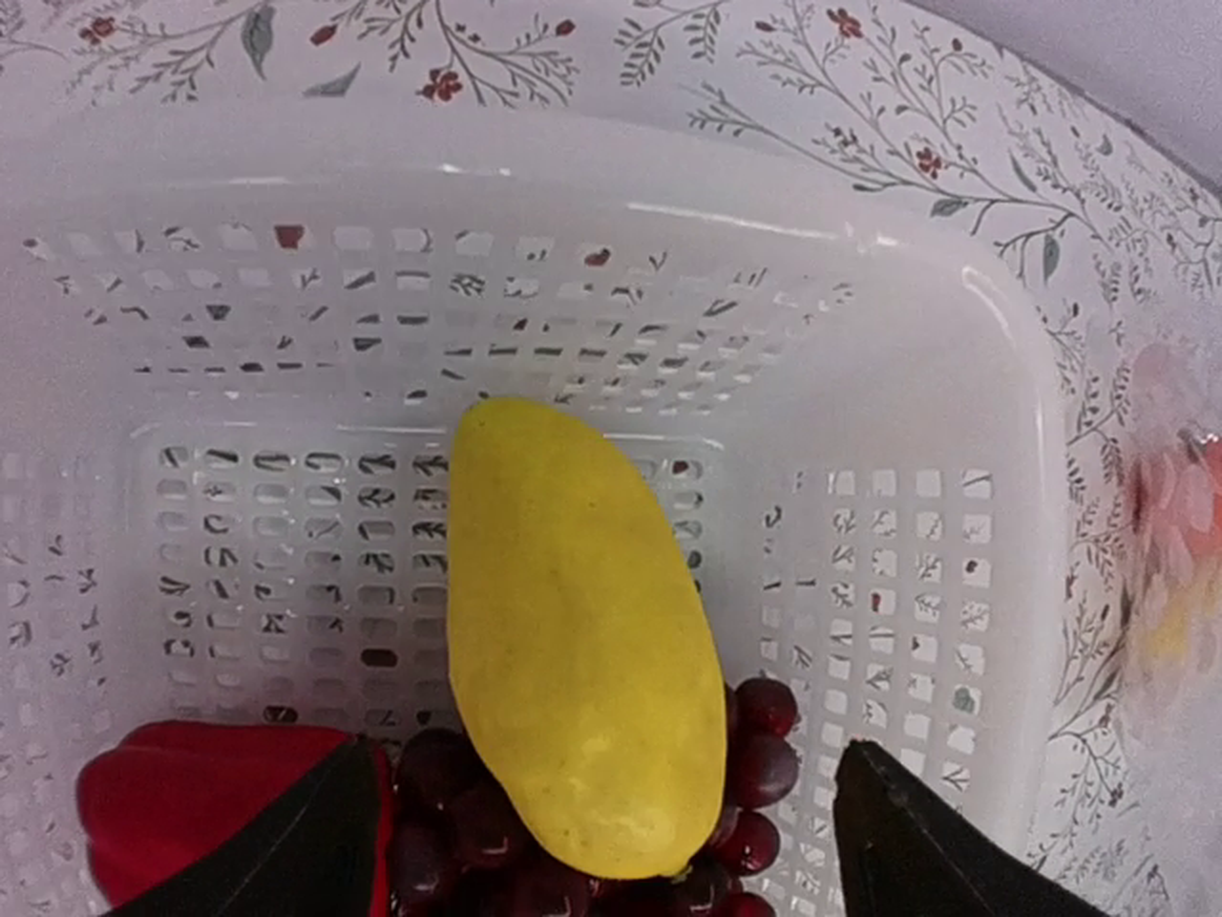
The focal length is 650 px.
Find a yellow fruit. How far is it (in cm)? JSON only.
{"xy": [583, 654], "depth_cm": 12.0}
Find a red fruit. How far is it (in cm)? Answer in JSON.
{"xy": [766, 702], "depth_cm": 16.9}
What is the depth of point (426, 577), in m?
0.185
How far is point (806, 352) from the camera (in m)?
0.149
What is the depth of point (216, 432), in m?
0.169
